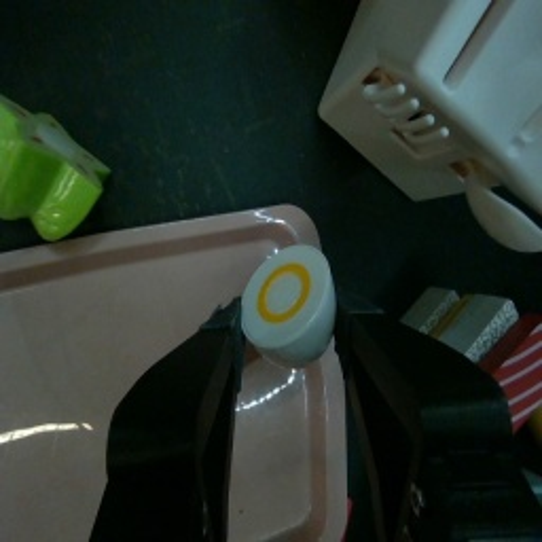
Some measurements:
the point at (x=322, y=58) depth from viewpoint ... 0.22 metres
sensor-to-point at (x=324, y=64) distance ... 0.22 metres
depth to the point at (x=100, y=115) ... 0.19 metres
